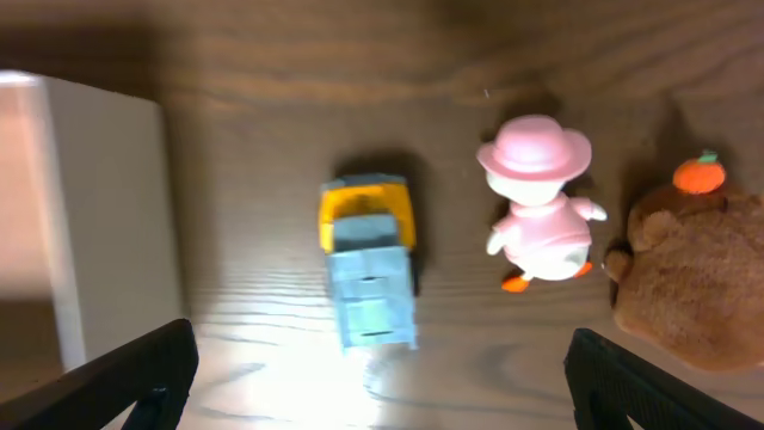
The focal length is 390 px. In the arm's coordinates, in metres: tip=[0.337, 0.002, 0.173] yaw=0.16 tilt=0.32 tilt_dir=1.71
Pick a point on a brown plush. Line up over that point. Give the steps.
Brown plush: pixel (688, 306)
Spot straight below the gripper: (378, 255)
Offset right in the picture ≈ 0.181 m
Offset up in the picture ≈ -0.033 m
Picture right, in the arm's axes = (cos(yaw), sin(yaw)) = (cos(0.16), sin(0.16)) = (0.987, 0.159)
Picture up, in the arm's axes = (-sin(yaw), cos(yaw)) = (-0.159, 0.987)
Move = offset right × picture right + offset up × picture up = 0.181 × (0.987, 0.159) + (-0.033) × (-0.159, 0.987) = (0.184, -0.004) m
Target = tip + move = (0.337, 0.002) + (0.184, -0.004) = (0.521, -0.002) m
Distance to move = √(0.184² + (-0.004)²) = 0.184 m
Lined up before moving (within 0.02 m)? 0.184 ≥ 0.02, so no
